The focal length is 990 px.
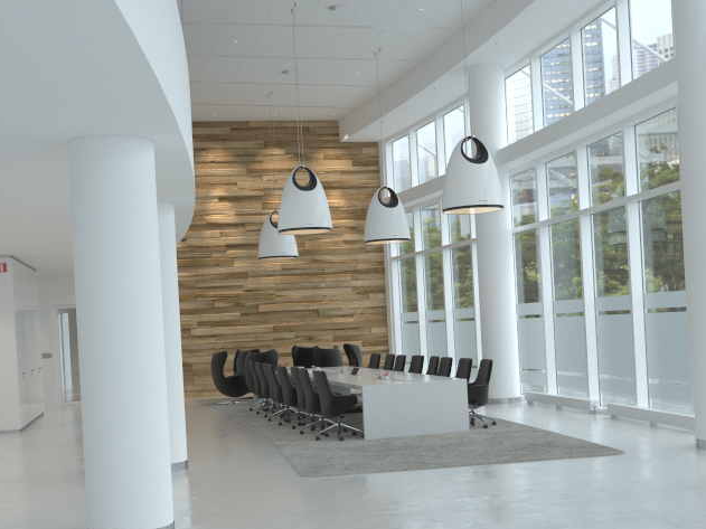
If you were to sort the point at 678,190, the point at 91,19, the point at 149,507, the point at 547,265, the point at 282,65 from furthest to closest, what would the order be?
the point at 282,65 → the point at 547,265 → the point at 678,190 → the point at 149,507 → the point at 91,19

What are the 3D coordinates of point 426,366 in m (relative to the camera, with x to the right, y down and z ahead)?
(1.74, 2.41, 23.31)

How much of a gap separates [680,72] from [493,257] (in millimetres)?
7151

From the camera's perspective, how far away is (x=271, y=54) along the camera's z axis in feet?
61.8

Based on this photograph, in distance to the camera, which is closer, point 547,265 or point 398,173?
point 547,265

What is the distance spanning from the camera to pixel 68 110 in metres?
6.68

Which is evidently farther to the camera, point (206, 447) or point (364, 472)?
point (206, 447)

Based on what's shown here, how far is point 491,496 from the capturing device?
8.65 meters

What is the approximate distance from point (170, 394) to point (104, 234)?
413 cm

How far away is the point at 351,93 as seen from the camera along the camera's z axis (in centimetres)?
2232

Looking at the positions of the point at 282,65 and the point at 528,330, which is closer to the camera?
the point at 528,330

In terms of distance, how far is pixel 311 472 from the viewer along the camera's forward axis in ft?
34.5

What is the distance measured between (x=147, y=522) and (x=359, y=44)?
41.7 feet

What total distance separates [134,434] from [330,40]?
12050mm

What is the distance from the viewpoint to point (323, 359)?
20.3 metres

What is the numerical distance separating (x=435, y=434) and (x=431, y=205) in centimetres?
1017

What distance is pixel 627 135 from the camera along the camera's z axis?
47.0ft

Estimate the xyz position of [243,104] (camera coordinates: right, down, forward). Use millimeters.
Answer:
(-2492, -3620, 22831)

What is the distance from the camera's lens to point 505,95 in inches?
751

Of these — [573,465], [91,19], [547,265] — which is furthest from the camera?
[547,265]

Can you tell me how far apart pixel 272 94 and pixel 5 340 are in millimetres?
8196

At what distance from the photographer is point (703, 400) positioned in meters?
10.8

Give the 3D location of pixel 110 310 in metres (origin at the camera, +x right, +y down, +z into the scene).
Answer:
(-1.82, 0.35, 7.44)
